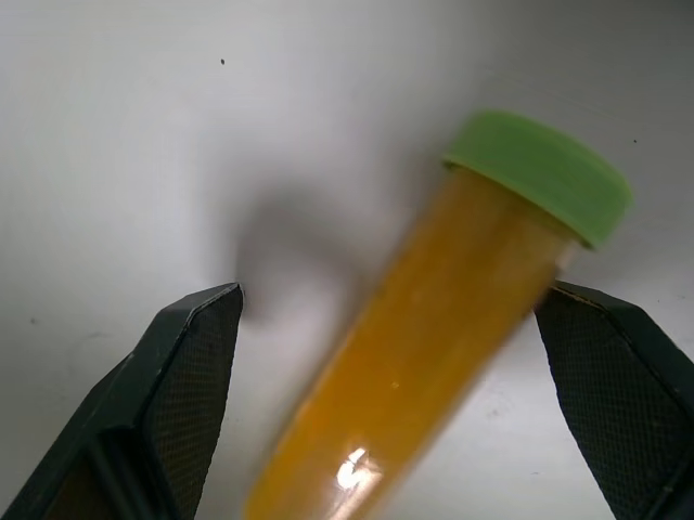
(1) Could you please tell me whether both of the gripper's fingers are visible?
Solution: Yes, both are visible.
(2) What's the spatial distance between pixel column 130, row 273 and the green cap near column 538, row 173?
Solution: approx. 9.4 centimetres
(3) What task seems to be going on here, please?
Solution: The gripper seems to be about to pick up, or to have just released, a capped tube.
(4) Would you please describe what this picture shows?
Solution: A tube-shaped container with a green cap and orange-yellow body lies on a pale surface between two dark gripper fingers.
